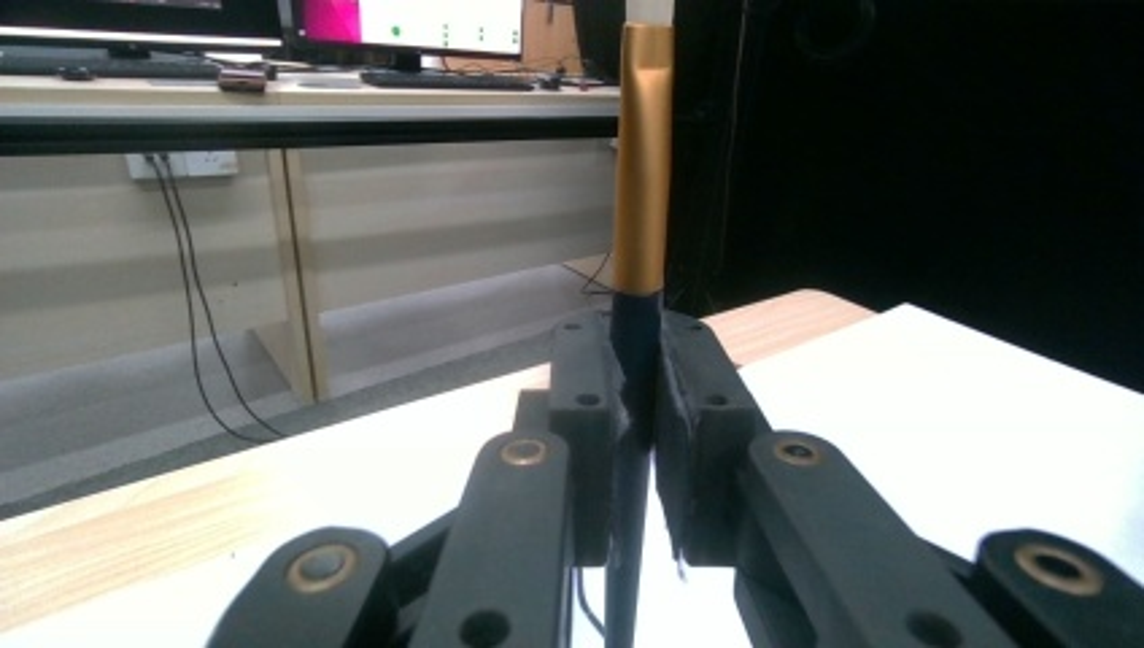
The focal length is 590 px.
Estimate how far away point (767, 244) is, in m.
1.556
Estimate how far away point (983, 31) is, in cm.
107.3
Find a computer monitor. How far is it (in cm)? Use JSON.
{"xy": [392, 33], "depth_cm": 147.9}
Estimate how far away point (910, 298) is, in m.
1.272
